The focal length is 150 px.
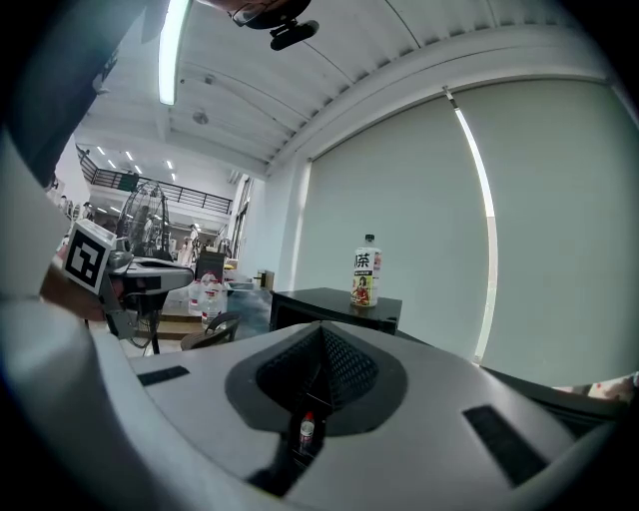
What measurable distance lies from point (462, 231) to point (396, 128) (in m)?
1.079

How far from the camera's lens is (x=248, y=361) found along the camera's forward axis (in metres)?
0.058

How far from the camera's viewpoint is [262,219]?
8.589ft

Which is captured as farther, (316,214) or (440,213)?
(316,214)

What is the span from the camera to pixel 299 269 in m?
1.875

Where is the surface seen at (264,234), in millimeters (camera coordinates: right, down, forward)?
(-1008, -282, 2414)

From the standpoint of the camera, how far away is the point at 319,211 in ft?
5.690

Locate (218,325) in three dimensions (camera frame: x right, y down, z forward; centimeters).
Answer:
(-105.0, 74.7, 121.5)

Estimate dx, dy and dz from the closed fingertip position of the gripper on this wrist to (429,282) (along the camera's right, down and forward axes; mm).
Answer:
(649, 143, 683)

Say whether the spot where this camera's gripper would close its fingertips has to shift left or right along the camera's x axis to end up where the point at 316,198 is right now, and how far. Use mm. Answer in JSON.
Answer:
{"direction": "left", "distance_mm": 94}

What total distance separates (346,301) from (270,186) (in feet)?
9.266

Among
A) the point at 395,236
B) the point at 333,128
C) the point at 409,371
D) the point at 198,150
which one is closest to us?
the point at 409,371

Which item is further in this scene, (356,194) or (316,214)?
(316,214)

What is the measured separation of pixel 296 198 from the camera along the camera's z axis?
1.981 meters

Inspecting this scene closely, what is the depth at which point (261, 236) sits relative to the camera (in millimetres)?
2509

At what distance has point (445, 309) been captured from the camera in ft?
2.268

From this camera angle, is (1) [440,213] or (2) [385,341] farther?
(1) [440,213]

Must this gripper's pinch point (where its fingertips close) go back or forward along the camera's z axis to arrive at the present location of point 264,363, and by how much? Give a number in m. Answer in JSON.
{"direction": "back", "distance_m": 0.048}

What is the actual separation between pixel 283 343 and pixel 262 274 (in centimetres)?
202.6

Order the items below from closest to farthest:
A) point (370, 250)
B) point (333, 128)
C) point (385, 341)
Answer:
point (385, 341), point (370, 250), point (333, 128)

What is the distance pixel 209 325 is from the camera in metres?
1.197

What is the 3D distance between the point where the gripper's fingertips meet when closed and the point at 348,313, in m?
0.279

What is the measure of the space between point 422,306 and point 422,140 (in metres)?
1.220

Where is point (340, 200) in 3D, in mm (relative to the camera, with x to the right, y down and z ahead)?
(175, -522, 1491)

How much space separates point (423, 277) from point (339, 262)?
0.728 m

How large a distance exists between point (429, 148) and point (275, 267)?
203.2 centimetres

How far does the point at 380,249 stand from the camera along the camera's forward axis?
3.556 ft
